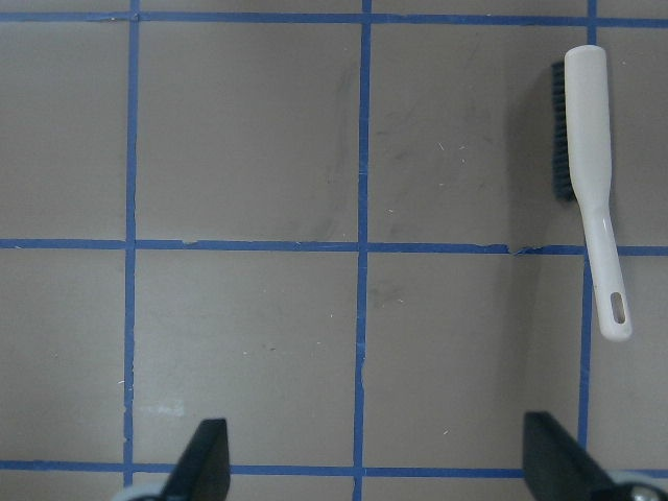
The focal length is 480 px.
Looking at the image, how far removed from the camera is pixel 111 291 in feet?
1.67

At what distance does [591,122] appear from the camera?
1.477ft

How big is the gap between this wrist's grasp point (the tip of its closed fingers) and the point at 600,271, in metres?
0.36

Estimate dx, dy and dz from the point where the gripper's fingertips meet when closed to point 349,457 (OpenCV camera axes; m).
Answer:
(0.003, 0.161, 0.355)

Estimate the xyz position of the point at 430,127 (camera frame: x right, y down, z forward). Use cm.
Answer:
(9.9, -13.0, 50.3)

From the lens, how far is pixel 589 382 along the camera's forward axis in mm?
512

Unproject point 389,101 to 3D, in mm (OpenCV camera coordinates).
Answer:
(57, -156, 503)

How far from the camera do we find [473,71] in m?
0.50

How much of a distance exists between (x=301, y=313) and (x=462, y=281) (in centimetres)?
17.3

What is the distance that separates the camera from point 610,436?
51.4 centimetres

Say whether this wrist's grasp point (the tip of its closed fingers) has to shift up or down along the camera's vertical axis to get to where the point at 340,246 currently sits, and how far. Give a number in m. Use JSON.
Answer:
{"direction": "up", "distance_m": 0.064}

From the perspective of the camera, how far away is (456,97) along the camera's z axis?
1.647ft

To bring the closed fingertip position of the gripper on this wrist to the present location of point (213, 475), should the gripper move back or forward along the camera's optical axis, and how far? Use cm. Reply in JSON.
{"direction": "back", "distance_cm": 3.2}

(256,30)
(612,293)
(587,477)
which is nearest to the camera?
(587,477)

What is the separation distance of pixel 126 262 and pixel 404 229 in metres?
0.29

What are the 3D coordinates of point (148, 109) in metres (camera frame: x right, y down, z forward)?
(-0.194, -0.149, 0.503)

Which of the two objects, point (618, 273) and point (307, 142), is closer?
point (618, 273)

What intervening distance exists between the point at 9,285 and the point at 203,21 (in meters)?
0.34

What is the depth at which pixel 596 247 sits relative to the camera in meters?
0.44

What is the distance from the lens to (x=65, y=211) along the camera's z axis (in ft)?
1.66

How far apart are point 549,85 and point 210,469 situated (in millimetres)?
508

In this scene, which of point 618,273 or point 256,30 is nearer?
point 618,273

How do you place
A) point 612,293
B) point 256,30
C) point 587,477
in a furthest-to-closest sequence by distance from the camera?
point 256,30, point 612,293, point 587,477

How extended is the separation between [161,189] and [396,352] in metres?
0.30

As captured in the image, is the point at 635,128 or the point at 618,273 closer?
the point at 618,273

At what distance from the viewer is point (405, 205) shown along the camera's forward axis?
0.51 meters

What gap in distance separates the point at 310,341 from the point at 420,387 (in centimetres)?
12.6
